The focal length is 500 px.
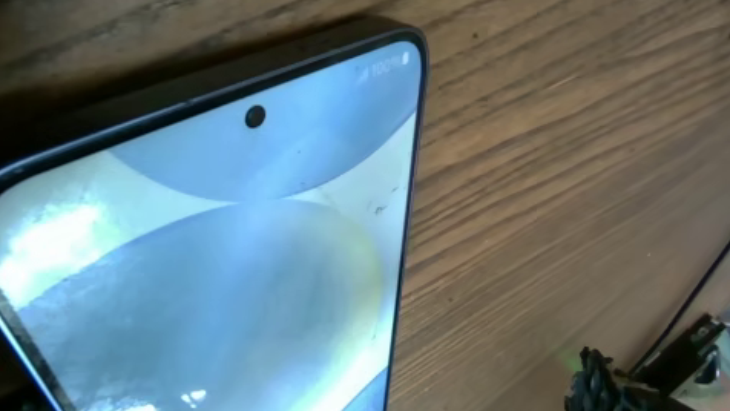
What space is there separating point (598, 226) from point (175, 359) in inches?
7.06

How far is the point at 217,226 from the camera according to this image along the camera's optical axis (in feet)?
0.256

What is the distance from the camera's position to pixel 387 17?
9.1cm

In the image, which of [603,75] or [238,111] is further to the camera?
[603,75]

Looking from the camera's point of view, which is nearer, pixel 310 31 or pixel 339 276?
pixel 310 31

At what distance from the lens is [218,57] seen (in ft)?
0.253

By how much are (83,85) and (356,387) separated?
10.6cm

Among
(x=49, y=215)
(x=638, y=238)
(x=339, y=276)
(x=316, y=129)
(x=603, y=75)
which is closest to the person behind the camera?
(x=49, y=215)

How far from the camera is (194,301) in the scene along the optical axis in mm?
82

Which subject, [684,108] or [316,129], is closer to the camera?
[316,129]

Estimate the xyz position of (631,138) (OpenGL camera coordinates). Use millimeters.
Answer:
(94, 24, -180)

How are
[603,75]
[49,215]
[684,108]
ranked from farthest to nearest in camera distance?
[684,108], [603,75], [49,215]

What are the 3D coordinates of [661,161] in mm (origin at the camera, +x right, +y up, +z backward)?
(122, 18, -210)

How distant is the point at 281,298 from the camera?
0.319 ft

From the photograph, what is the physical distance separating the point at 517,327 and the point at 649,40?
0.123m

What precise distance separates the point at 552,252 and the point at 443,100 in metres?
0.106

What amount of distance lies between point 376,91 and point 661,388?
19.36 inches

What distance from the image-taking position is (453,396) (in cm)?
21.8

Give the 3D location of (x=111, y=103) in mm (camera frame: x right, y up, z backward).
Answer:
(-35, 14, -68)

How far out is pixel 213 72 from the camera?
7.4cm

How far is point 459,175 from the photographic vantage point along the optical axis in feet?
0.430

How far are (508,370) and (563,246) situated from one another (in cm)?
7.8

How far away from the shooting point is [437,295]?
6.27 inches
